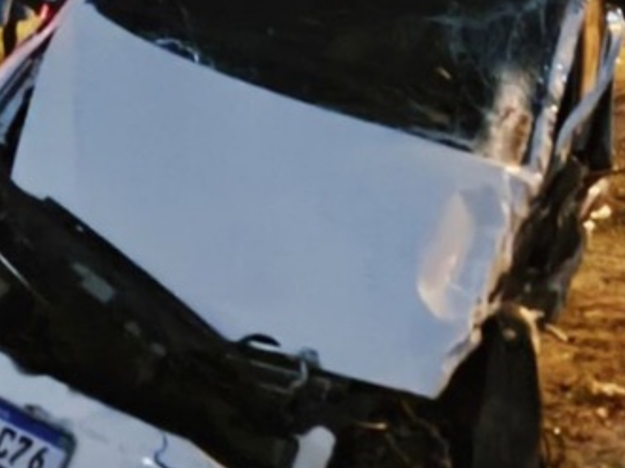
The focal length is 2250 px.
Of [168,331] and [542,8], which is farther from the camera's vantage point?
[542,8]

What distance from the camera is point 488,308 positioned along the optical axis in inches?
239

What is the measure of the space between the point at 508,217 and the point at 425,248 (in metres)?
0.37

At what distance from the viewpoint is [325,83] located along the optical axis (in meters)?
6.53

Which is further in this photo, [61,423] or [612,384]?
[612,384]

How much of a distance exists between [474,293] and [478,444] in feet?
1.66

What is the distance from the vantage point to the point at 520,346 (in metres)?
6.16

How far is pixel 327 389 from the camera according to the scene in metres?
5.64

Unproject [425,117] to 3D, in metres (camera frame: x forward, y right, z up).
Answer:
(6.51, 0.33, 0.34)

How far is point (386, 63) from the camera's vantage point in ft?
21.9

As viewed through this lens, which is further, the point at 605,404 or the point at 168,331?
the point at 605,404

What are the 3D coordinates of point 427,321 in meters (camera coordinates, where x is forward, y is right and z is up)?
(5.78, 0.29, -0.22)

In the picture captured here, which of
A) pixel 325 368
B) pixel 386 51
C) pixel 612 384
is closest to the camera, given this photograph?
pixel 325 368

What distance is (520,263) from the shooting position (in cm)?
657

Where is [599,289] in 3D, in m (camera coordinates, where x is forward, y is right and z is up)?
(9.36, 1.19, -0.23)

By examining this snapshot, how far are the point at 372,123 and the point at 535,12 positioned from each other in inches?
34.2

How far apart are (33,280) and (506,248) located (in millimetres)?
1317

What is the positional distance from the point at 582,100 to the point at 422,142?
110cm

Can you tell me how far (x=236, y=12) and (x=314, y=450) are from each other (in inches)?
66.1

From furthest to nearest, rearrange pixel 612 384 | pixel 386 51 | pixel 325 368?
1. pixel 612 384
2. pixel 386 51
3. pixel 325 368

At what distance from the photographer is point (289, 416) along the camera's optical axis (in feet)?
18.4

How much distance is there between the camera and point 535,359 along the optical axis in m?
6.17

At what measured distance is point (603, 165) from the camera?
819cm
